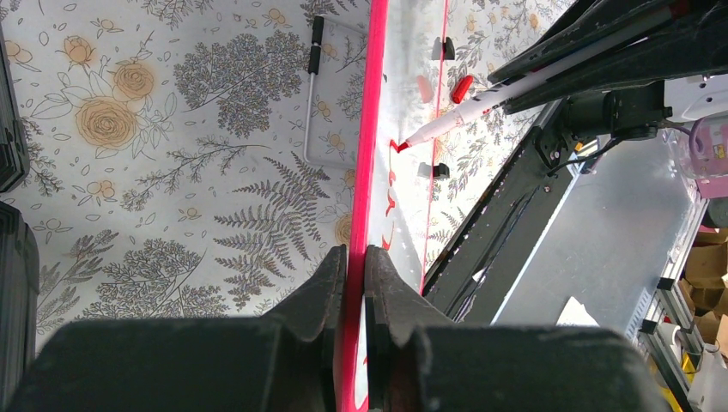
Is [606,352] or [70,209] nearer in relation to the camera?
[606,352]

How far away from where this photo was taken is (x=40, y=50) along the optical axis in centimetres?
26.5

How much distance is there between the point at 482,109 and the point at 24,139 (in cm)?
30.9

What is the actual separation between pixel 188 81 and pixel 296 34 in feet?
0.380

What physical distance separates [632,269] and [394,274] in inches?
32.07

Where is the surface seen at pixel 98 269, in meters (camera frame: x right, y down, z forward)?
(-0.209, 0.047, 0.285)

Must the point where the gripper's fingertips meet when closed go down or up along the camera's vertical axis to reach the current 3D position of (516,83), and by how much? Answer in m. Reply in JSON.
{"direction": "up", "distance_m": 0.077}

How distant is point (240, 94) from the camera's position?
0.338 metres

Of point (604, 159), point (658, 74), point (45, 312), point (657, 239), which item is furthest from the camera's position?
point (657, 239)

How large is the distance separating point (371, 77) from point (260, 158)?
0.773 ft

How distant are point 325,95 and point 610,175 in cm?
57.9

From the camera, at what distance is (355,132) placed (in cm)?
40.1

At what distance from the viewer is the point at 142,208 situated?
300 mm

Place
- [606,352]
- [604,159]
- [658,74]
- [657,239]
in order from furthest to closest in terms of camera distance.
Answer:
[657,239], [604,159], [658,74], [606,352]

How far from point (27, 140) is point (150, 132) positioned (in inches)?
3.08

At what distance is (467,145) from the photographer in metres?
0.488

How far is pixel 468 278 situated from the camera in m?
0.491

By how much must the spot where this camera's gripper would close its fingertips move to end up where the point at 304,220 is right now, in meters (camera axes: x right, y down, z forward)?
(-0.060, -0.008, 0.223)

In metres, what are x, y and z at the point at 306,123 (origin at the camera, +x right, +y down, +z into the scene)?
(-0.059, -0.087, 0.372)

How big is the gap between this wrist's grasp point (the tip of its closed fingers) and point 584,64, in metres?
0.121

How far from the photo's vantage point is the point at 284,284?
363 mm

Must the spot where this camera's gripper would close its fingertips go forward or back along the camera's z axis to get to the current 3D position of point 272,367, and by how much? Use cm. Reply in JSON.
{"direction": "back", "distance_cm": 11.7}

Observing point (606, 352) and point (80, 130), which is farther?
point (80, 130)

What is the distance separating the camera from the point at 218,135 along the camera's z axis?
1.078 ft

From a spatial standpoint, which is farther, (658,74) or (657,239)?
(657,239)

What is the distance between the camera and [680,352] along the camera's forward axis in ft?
2.748

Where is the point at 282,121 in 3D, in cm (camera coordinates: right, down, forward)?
(-8.1, -8.6, 35.8)
